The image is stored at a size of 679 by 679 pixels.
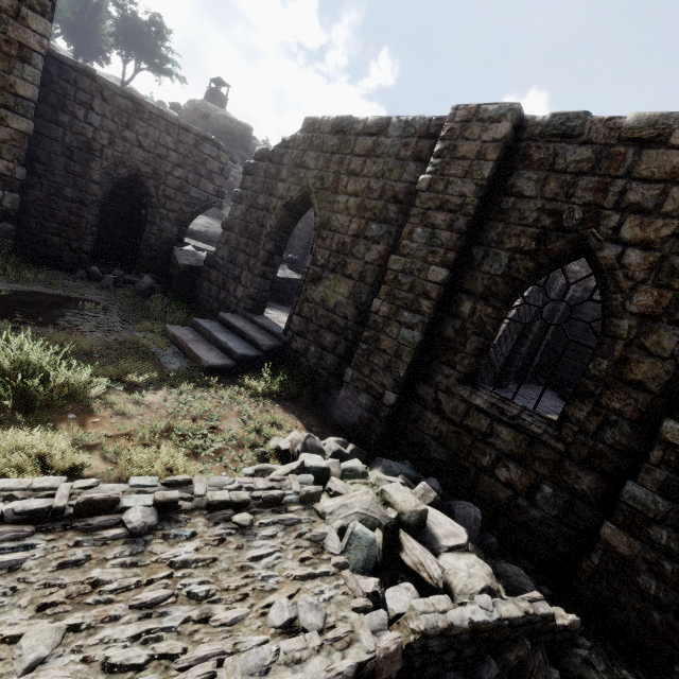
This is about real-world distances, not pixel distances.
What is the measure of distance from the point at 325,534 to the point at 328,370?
5.01 meters

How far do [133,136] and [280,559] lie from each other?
13.9 meters

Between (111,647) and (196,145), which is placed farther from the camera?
(196,145)

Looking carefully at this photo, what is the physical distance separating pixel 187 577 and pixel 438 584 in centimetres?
255

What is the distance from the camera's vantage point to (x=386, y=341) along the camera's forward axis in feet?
23.4

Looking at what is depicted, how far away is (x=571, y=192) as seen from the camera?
220 inches

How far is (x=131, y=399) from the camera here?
5.88 m

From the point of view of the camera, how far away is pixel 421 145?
733 centimetres

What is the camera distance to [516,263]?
6027 millimetres

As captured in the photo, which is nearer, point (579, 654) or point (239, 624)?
point (239, 624)

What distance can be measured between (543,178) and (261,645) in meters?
7.30

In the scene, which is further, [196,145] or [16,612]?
[196,145]

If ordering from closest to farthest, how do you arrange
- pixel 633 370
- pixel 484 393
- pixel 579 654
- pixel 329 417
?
pixel 579 654
pixel 633 370
pixel 484 393
pixel 329 417

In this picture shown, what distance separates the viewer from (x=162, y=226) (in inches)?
520

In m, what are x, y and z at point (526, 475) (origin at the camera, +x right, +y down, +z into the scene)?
(3.15, 2.29, 5.71)

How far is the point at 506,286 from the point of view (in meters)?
6.12

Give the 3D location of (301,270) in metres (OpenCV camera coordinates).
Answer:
(-1.76, -3.25, 15.90)

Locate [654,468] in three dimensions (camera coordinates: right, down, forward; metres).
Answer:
(4.17, 1.71, 4.50)

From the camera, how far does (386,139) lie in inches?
311

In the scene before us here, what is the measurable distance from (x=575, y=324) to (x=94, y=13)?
6725 centimetres

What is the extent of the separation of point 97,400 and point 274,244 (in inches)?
256

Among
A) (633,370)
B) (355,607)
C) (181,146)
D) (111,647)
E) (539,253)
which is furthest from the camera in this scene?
(181,146)

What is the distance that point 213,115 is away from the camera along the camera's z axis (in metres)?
30.0
